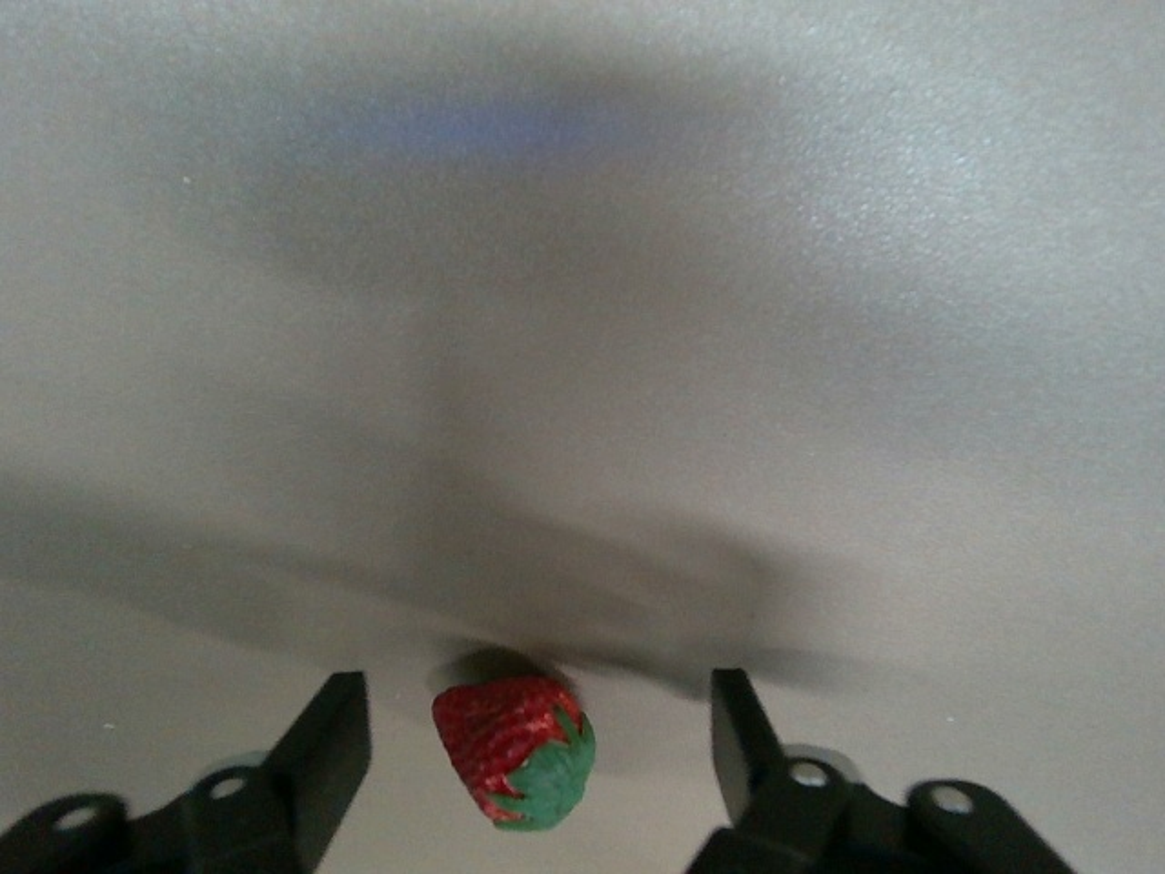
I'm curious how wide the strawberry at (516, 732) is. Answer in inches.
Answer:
1.2 inches.
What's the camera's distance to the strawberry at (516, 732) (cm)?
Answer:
14.9 centimeters.
